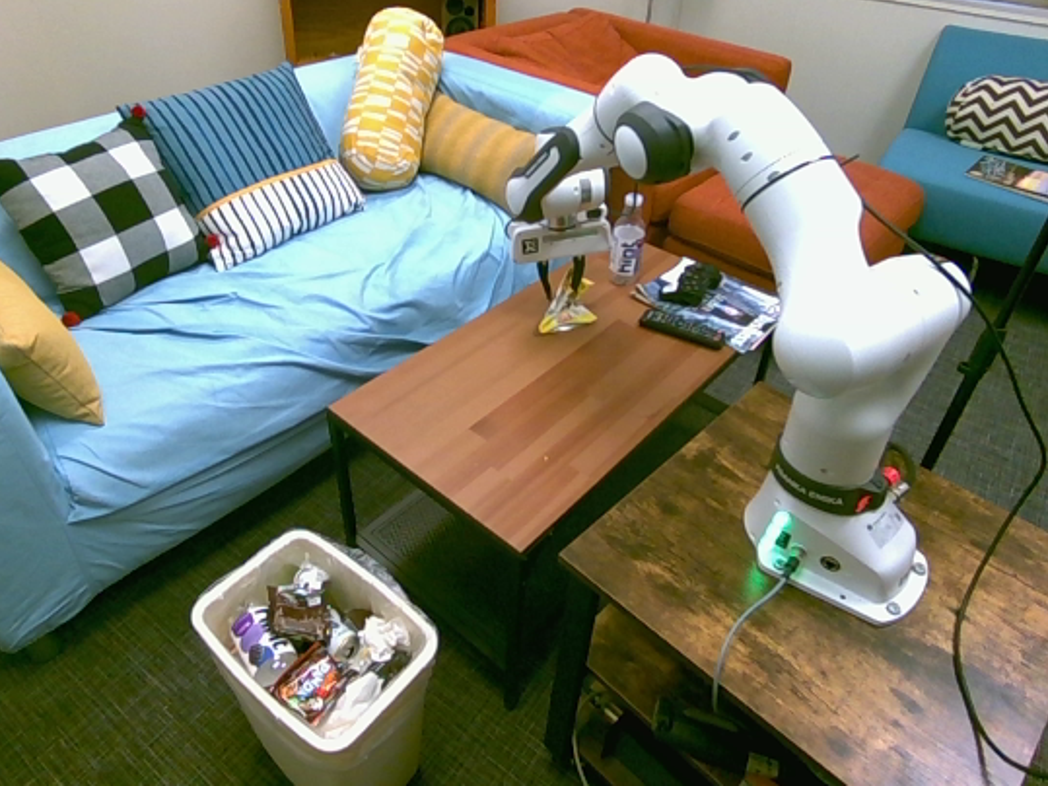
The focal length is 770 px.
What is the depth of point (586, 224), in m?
1.455
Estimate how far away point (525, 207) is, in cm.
128.7
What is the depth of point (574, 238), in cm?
147.8
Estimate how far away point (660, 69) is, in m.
0.999
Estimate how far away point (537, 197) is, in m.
1.254
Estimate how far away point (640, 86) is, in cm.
101.0
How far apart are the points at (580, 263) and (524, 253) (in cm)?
11.9
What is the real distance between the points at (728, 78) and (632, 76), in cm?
13.3
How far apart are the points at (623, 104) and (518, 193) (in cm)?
28.8
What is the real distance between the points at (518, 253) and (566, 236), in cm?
9.8
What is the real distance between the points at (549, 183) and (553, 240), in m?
0.272
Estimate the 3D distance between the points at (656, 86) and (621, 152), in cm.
13.2
